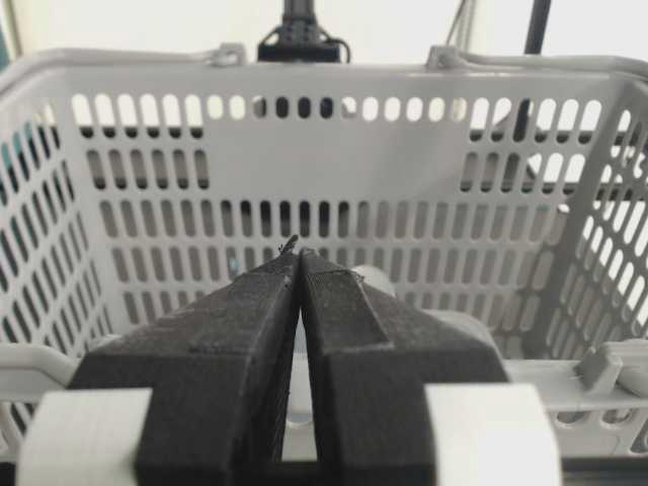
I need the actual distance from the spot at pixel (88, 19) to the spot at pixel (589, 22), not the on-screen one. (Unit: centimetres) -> Looks like 87.6 centimetres.
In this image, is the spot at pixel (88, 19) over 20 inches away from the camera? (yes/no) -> Yes
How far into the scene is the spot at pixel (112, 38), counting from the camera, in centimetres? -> 109.5 centimetres from the camera.
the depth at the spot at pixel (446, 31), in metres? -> 1.101 metres or so.
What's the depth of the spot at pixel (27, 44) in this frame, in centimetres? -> The camera is 110.8 centimetres from the spot at pixel (27, 44).
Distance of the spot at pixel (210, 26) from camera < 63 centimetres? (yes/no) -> No
